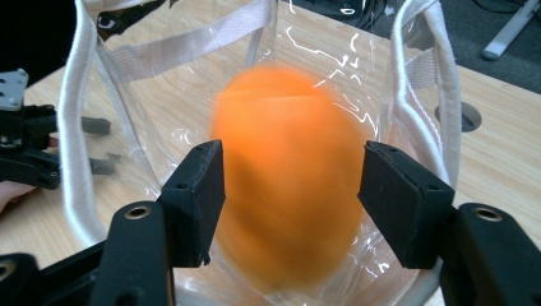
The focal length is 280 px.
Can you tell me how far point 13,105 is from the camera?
0.816ft

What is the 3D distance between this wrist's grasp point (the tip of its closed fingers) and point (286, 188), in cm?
5.4

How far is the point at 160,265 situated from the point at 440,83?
18.0 cm

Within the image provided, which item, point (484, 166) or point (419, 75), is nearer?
point (419, 75)

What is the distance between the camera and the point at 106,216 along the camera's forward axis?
310 millimetres

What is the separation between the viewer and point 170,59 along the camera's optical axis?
0.746 feet

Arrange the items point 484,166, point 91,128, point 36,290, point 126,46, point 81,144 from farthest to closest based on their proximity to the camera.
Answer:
point 91,128
point 484,166
point 126,46
point 81,144
point 36,290

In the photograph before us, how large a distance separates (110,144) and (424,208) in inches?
15.38

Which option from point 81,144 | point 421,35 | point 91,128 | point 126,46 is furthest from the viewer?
point 91,128

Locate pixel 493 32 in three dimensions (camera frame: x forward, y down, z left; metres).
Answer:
(1.319, -0.577, -1.069)

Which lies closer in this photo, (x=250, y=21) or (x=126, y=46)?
(x=126, y=46)

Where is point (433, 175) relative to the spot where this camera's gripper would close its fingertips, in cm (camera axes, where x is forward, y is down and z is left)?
(-3.3, 0.0, -3.8)

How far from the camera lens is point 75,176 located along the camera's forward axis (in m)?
0.079

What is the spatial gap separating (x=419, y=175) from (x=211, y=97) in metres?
0.349

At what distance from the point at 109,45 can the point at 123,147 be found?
218mm

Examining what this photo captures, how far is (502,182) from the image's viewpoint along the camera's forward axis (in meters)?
0.278

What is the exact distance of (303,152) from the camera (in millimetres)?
168

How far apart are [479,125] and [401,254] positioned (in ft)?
1.047

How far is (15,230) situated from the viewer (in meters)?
0.315

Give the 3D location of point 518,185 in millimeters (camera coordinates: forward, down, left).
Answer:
(274, 33, -248)

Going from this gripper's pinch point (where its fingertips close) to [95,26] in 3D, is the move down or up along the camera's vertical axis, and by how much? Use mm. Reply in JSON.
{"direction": "up", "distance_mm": 76}

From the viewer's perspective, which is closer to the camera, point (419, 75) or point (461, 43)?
point (419, 75)

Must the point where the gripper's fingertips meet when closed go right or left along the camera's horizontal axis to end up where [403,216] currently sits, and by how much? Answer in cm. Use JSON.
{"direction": "right", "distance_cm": 2.9}

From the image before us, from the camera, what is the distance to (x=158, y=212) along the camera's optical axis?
68 mm

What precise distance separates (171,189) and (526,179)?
0.350 meters

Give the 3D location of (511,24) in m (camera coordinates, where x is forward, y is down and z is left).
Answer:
(1.275, -0.592, -1.114)

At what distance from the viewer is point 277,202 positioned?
0.166 m
